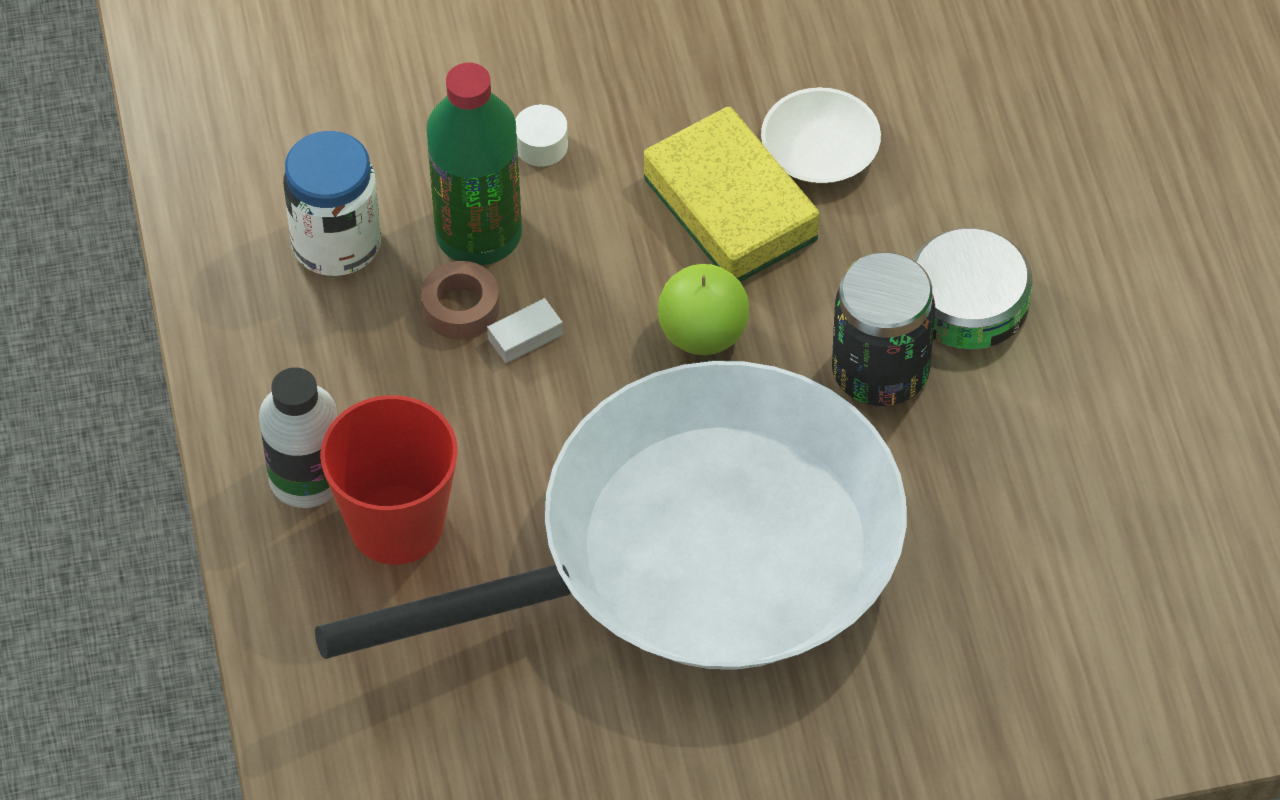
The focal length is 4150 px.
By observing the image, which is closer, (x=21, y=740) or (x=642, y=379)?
(x=642, y=379)

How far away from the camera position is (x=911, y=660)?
107.82 inches

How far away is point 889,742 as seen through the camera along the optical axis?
8.873ft

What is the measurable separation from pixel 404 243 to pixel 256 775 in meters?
0.434

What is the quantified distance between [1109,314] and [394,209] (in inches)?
20.08

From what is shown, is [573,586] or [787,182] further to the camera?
[787,182]

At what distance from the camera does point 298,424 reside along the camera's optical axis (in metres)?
2.740

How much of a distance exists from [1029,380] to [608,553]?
322mm

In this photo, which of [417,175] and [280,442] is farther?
[417,175]

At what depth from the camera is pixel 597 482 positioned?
2.806m

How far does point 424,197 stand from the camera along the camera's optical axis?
9.693ft

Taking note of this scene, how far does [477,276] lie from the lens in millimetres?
2892

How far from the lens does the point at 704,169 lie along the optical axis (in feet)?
9.595

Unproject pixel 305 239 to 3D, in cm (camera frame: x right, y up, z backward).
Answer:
(-23.2, 11.1, -288.3)

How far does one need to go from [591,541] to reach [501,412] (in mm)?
124

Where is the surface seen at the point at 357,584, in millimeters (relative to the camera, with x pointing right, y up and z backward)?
(-189, -123, -2775)

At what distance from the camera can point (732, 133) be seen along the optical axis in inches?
115.83
